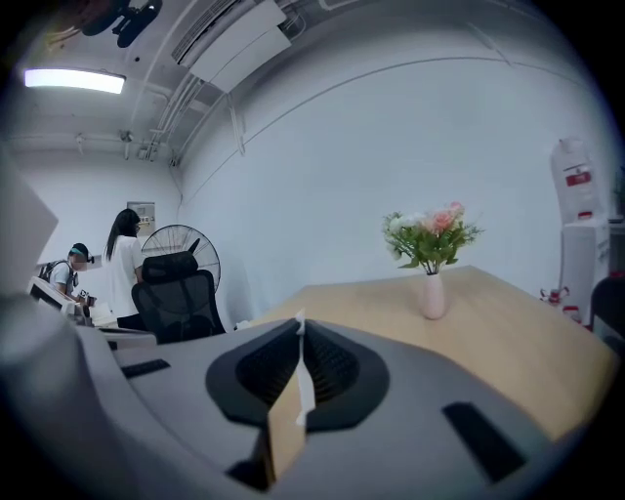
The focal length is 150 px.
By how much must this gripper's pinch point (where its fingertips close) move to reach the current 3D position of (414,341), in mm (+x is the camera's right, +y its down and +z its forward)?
(252, 156, 151)

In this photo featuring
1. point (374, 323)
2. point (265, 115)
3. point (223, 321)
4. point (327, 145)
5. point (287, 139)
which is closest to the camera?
point (374, 323)

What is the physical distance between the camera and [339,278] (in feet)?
2.89

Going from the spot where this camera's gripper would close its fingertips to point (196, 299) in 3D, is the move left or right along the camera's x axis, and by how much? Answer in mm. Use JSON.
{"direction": "left", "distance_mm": 684}

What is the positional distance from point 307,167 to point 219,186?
1090mm

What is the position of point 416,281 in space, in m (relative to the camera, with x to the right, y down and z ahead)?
(0.497, 0.148, 0.569)

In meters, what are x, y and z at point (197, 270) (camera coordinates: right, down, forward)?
(-0.721, 0.146, 0.847)

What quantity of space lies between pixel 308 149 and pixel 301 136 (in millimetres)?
143

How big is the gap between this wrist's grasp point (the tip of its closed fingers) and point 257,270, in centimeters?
119.6

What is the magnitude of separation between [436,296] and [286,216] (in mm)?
932

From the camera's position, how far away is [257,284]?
4.075ft

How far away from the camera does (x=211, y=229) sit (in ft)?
5.05

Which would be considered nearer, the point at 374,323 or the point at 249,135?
the point at 374,323

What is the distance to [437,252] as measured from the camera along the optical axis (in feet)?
0.93

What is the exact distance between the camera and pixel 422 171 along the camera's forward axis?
0.60 meters

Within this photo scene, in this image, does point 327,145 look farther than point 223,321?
No

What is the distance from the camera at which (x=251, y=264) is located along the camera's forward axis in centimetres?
124.8

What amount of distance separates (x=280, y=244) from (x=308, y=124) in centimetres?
90.2

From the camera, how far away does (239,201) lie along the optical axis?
1.25 m

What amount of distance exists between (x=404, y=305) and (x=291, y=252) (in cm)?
76.2

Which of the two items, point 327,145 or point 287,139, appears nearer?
point 327,145

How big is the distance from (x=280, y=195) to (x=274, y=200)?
6.3cm

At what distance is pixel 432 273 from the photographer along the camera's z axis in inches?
12.34

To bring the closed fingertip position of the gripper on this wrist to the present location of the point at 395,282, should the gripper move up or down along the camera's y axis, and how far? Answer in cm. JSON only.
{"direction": "down", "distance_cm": 11.1}

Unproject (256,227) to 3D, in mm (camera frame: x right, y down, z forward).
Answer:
(-412, -181, 1173)

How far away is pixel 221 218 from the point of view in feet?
4.66

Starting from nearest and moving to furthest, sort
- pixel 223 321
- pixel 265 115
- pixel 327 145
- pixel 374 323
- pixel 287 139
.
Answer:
pixel 374 323 → pixel 327 145 → pixel 287 139 → pixel 265 115 → pixel 223 321
